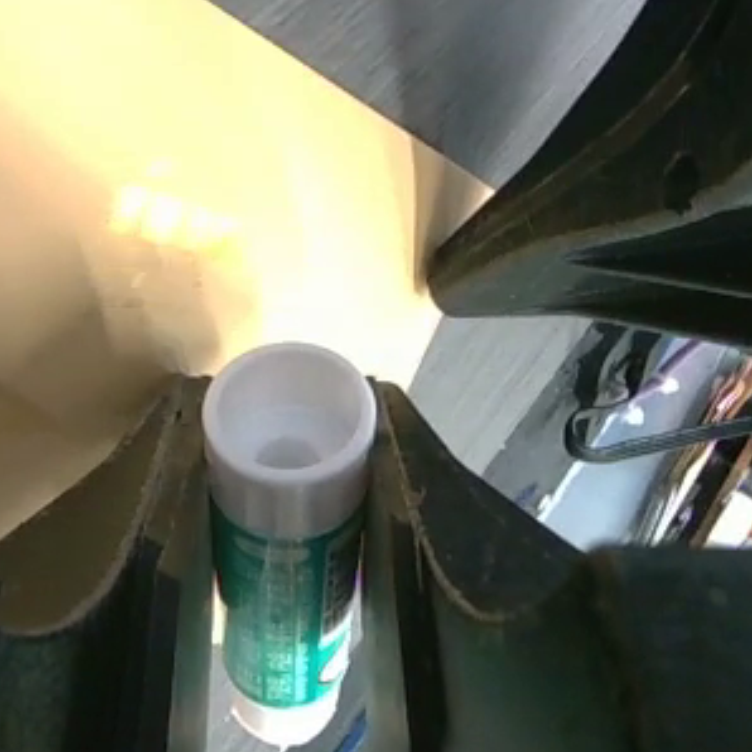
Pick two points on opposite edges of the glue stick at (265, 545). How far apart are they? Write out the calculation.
Physical size ≈ 1.7 cm
Edges: (215, 545), (359, 545)
Size in the image = 359 - 215 = 144 px
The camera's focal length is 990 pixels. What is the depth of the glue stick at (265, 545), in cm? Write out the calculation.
Depth = focal length × physical size / size in the image = 990 × 1.7 / 144 = 11.7 cm
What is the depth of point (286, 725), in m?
0.146
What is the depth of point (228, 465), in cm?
10.6
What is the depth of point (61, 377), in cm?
12.7
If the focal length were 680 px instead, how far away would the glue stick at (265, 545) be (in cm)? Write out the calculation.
Depth = focal length × physical size / size in the image = 680 × 1.7 / 144 = 8.0 cm
